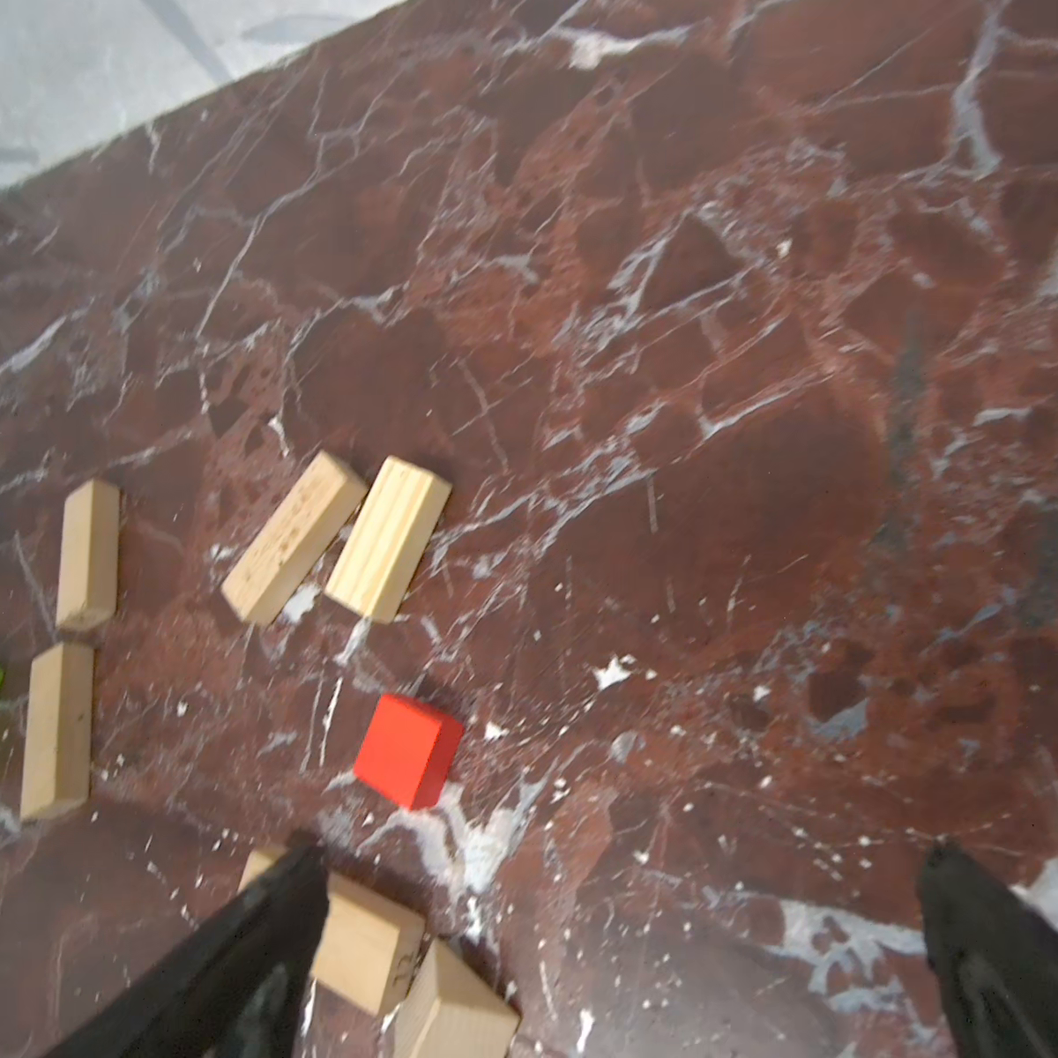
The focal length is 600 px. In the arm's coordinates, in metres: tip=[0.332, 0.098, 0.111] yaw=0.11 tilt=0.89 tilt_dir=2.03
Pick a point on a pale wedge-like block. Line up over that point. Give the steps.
Pale wedge-like block: pixel (330, 490)
Where the gripper would land: (739, 822)
Gap right in the picture ≈ -0.169 m
Gap up in the picture ≈ 0.125 m
Picture right, in the arm's axes = (cos(yaw), sin(yaw)) = (cos(0.11), sin(0.11)) = (0.994, 0.110)
Picture up, in the arm's axes = (-sin(yaw), cos(yaw)) = (-0.110, 0.994)
Move = gap right × picture right + gap up × picture up = -0.169 × (0.994, 0.110) + 0.125 × (-0.110, 0.994) = (-0.182, 0.106) m
New position = tip + move = (0.332, 0.098) + (-0.182, 0.106) = (0.150, 0.204) m
Distance to move = √((-0.182)² + 0.106²) = 0.211 m
Lined up to begin with (within 0.02 m)? 0.211 ≥ 0.02, so no
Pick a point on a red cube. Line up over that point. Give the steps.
Red cube: pixel (412, 740)
Where the gripper would land: (739, 822)
Gap right in the picture ≈ -0.112 m
Gap up in the picture ≈ 0.024 m
Picture right, in the arm's axes = (cos(yaw), sin(yaw)) = (cos(0.11), sin(0.11)) = (0.994, 0.110)
Picture up, in the arm's axes = (-sin(yaw), cos(yaw)) = (-0.110, 0.994)
Move = gap right × picture right + gap up × picture up = -0.112 × (0.994, 0.110) + 0.024 × (-0.110, 0.994) = (-0.114, 0.012) m
New position = tip + move = (0.332, 0.098) + (-0.114, 0.012) = (0.218, 0.110) m
Distance to move = √((-0.114)² + 0.012²) = 0.115 m
Lined up to begin with (within 0.02 m)? 0.115 ≥ 0.02, so no
